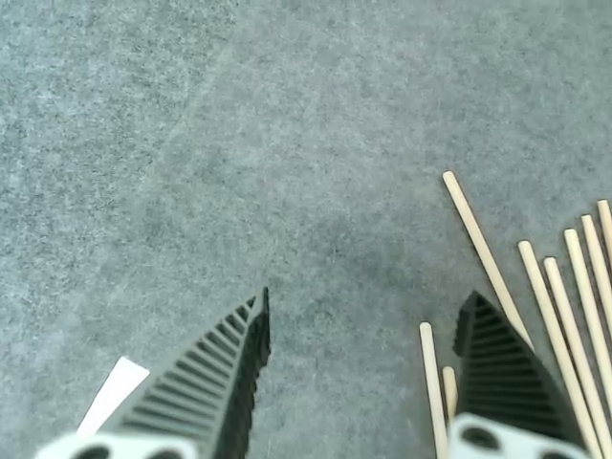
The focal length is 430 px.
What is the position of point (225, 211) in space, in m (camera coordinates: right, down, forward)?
(-0.040, -0.010, 0.220)

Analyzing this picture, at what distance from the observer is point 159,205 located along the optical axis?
0.22 meters

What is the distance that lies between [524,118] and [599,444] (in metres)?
0.17

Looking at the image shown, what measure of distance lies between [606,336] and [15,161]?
317 millimetres

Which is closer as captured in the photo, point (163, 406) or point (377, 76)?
point (163, 406)

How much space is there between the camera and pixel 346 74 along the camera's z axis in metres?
0.23

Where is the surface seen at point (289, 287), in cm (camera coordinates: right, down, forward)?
(-0.8, 2.9, 21.8)

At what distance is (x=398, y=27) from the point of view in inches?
9.42

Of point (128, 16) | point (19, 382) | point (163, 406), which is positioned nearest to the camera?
point (163, 406)

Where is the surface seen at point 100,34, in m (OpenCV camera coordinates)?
(-0.106, -0.102, 0.227)

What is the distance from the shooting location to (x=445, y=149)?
9.17 inches

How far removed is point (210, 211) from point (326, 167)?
0.210ft

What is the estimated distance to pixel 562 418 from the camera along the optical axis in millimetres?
77

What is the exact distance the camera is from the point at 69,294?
21.0 centimetres

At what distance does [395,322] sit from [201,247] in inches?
4.16

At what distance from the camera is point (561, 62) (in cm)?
24.4

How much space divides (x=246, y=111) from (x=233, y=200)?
4.8 cm

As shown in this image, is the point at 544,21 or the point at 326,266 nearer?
the point at 326,266

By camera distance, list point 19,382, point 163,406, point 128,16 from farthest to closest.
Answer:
point 128,16, point 19,382, point 163,406

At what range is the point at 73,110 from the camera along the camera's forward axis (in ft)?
0.72

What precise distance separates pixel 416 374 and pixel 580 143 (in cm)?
15.6

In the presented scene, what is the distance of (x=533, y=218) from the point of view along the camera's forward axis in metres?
0.23
